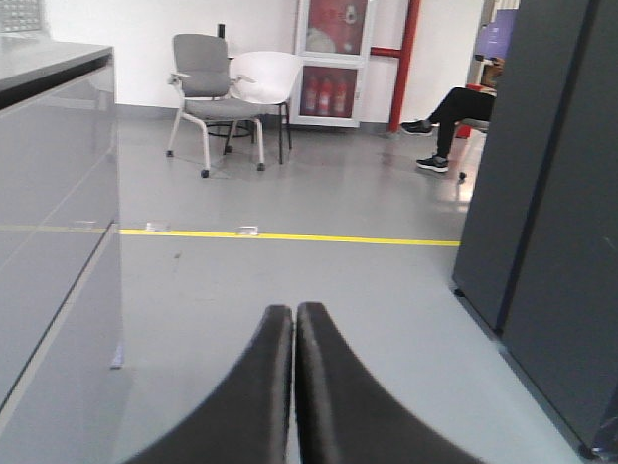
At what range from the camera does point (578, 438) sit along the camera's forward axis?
53.63 inches

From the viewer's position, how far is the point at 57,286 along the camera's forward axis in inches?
33.02

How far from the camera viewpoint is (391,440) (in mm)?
66

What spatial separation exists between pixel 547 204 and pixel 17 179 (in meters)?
1.41

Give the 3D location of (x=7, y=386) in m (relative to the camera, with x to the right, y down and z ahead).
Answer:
(-0.405, 0.207, 0.661)

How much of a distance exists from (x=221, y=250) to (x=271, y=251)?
0.23 metres

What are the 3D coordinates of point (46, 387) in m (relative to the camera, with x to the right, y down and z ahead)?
(-0.434, 0.258, 0.815)

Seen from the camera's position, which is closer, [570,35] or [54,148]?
[54,148]

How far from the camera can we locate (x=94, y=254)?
3.587 feet

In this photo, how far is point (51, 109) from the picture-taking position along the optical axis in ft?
2.43

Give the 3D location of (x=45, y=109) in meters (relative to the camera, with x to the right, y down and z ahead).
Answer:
(-0.391, -0.181, 0.716)

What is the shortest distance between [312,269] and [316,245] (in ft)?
0.84

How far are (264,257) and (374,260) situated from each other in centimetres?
51.3

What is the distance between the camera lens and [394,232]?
266.7cm

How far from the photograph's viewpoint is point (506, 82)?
1735 mm

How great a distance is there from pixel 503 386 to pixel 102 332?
3.940 feet

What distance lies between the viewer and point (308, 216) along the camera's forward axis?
2.75 m

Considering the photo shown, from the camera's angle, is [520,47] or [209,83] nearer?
[520,47]

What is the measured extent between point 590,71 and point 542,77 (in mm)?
199

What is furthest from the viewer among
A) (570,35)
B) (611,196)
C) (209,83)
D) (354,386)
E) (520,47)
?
(209,83)

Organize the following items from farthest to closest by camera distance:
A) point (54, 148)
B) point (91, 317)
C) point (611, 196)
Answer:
1. point (611, 196)
2. point (91, 317)
3. point (54, 148)

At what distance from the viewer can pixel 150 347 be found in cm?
157.0

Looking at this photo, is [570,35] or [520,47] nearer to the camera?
[570,35]
